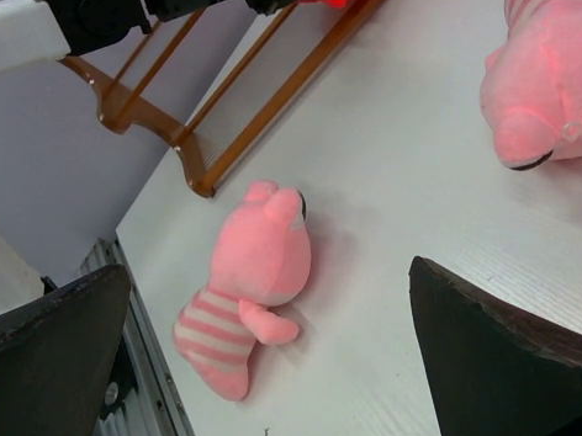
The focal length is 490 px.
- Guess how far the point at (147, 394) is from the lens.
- 22.1 inches
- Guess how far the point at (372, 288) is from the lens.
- 15.9 inches
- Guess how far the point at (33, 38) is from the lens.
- 16.4 inches
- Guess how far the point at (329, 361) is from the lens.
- 15.8 inches
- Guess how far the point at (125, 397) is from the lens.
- 23.6 inches
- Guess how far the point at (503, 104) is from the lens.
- 11.8 inches
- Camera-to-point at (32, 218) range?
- 33.3 inches
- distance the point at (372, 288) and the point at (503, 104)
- 7.0 inches
